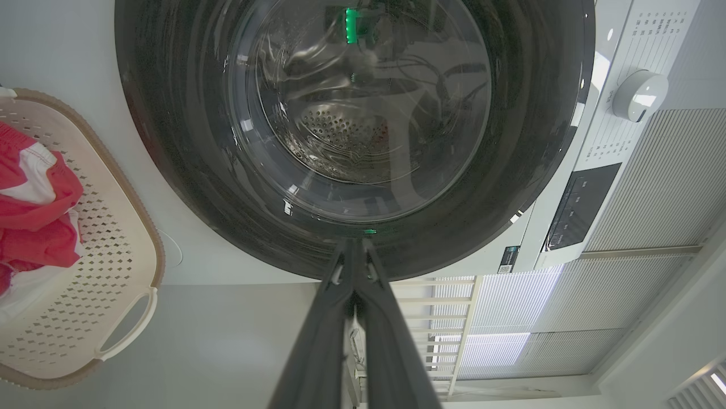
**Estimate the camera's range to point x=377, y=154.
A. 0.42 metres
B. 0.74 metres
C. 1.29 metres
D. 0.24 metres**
A. 0.42 metres

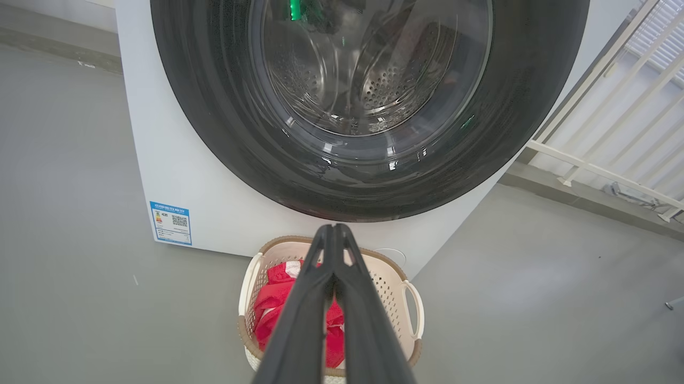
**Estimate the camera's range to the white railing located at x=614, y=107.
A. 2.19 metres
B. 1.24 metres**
B. 1.24 metres

